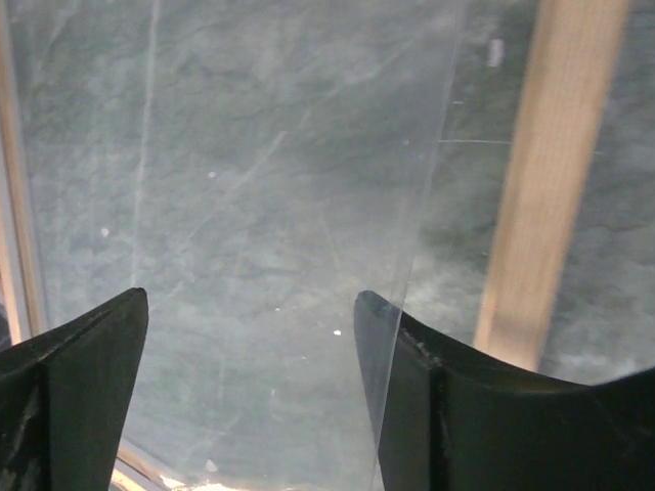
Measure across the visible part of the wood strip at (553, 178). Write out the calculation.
Real size ≈ 2.2 cm
Edges: (508, 168), (584, 186)
Size in the image = sqrt((584 - 508)^2 + (186 - 168)^2) = 78 px
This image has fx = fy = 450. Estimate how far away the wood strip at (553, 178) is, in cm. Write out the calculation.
Distance from the camera = focal length * real size / size in the image = 450 * 2.2 / 78 = 12.7 cm
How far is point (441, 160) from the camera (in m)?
0.159
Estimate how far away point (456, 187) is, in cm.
15.8
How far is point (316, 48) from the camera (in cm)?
17.4
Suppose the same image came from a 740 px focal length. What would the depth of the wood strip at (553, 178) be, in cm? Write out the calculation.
Distance from the camera = focal length * real size / size in the image = 740 * 2.2 / 78 = 20.9 cm
